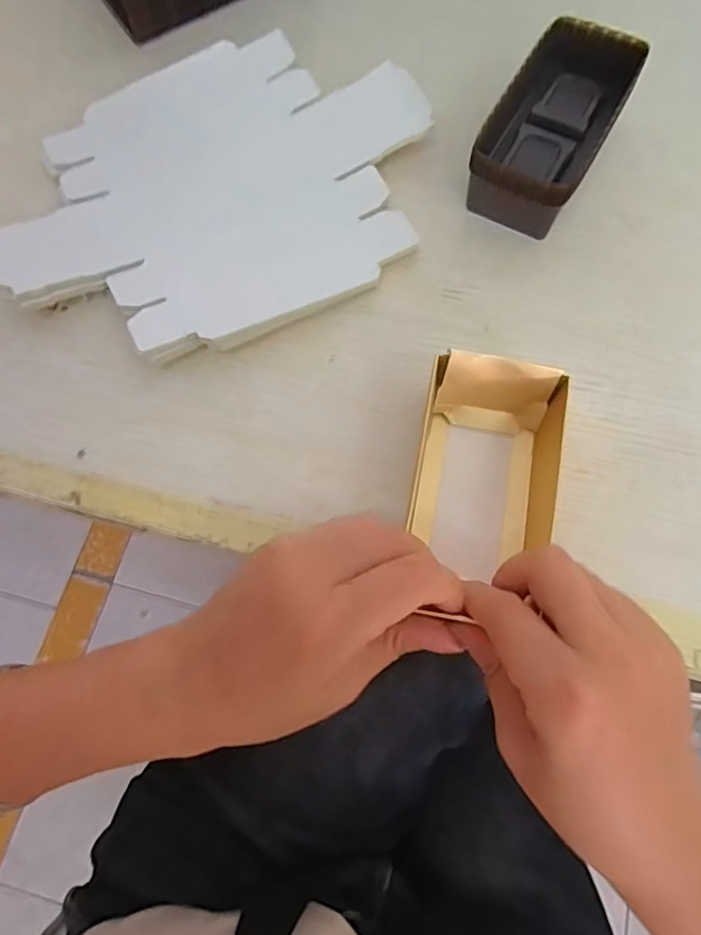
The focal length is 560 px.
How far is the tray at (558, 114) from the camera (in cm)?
30.9
